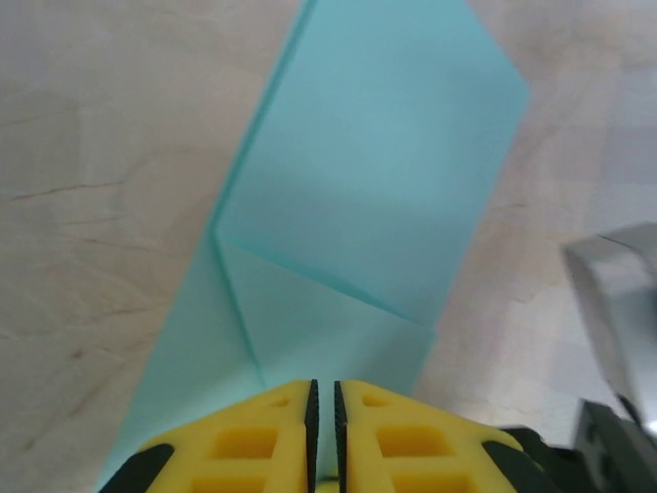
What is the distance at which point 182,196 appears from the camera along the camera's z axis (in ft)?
0.28

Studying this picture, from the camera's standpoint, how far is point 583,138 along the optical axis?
0.20 m

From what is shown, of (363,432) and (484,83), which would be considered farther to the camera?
(484,83)

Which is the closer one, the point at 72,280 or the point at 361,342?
the point at 72,280

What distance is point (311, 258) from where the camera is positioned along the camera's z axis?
110 mm

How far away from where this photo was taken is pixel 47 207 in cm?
7.1

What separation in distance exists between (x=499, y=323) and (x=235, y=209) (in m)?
0.14

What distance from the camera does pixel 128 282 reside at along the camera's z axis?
8.2cm

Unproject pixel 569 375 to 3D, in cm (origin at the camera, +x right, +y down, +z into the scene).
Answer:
(16.2, 8.4, 26.2)

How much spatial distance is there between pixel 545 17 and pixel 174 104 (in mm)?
157

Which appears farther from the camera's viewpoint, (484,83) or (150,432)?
(484,83)

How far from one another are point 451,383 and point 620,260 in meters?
0.10

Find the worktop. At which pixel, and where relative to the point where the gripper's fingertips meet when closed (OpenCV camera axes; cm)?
(93, 153), offset (-4.3, -5.3, -1.9)

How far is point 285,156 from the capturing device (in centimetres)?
9.9

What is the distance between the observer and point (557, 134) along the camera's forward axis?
0.19 metres

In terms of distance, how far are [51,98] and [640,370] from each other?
130 mm

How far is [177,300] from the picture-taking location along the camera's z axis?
89 millimetres

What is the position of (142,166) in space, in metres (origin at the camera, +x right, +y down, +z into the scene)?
(-0.036, -0.016, 0.079)
